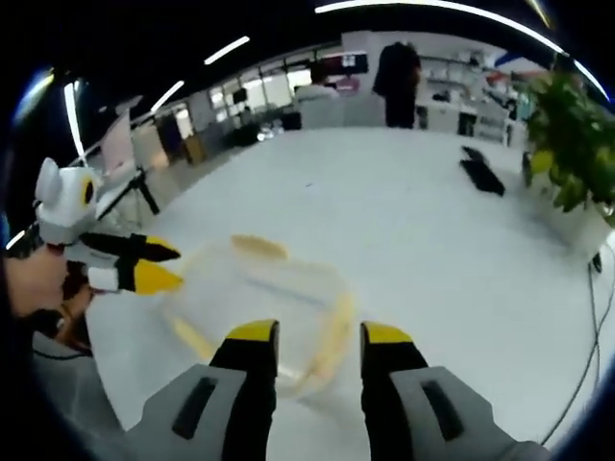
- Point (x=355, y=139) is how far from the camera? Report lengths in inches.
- About 26.0 in.
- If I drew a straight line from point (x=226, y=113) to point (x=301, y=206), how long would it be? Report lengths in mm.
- About 5710 mm.
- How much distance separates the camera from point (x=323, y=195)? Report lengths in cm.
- About 38.8 cm.
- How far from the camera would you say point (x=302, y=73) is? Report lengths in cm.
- About 386.2 cm.
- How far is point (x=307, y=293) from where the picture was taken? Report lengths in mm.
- About 228 mm.
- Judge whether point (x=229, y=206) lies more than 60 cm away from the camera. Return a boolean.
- False
